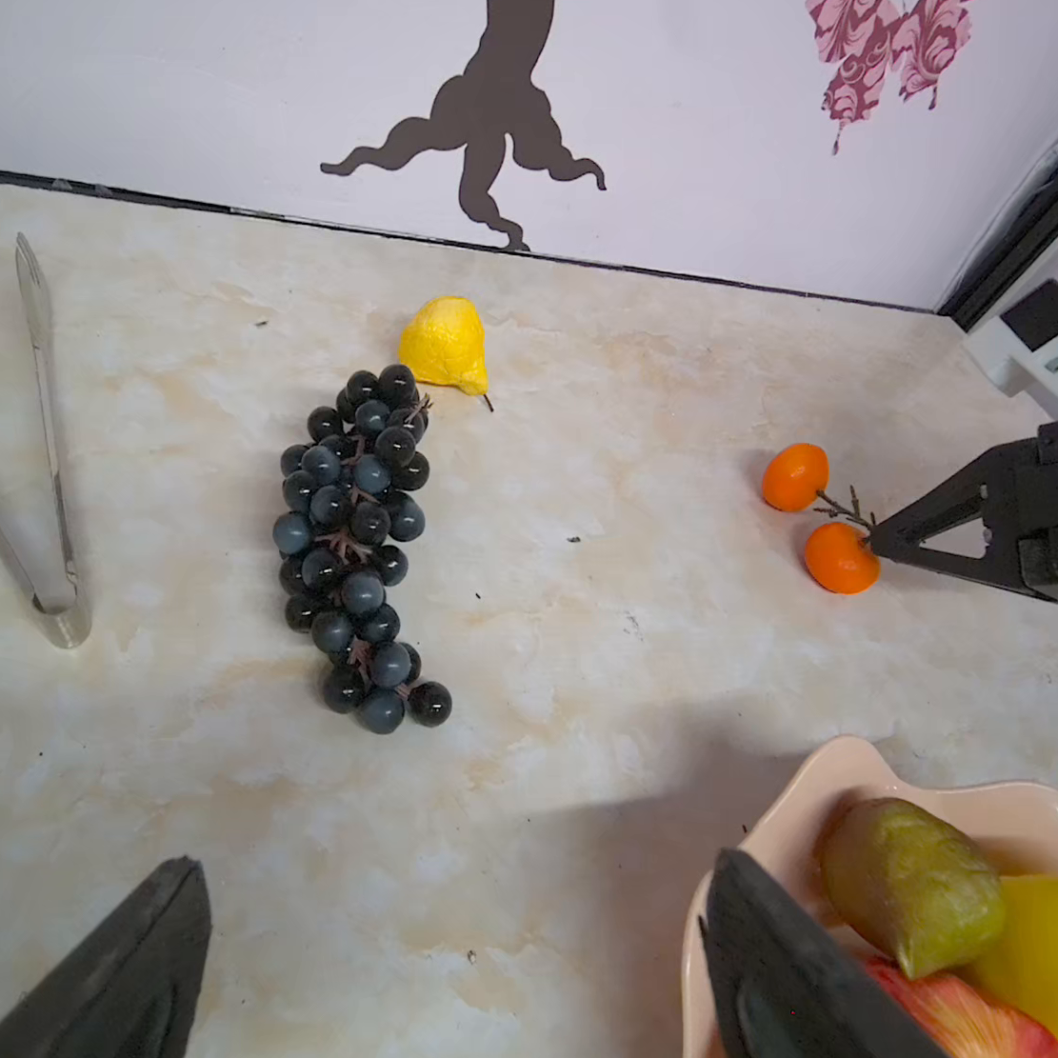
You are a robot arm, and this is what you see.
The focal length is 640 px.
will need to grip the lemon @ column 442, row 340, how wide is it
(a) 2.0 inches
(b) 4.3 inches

(a)

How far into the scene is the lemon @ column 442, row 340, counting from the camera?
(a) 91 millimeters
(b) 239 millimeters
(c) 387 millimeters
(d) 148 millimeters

(c)

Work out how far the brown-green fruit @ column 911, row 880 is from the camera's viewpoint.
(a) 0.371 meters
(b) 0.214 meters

(b)

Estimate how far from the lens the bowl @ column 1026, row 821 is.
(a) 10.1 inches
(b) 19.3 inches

(a)

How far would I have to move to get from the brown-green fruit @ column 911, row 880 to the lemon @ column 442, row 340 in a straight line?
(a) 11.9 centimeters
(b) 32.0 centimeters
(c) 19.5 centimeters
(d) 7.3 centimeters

(b)

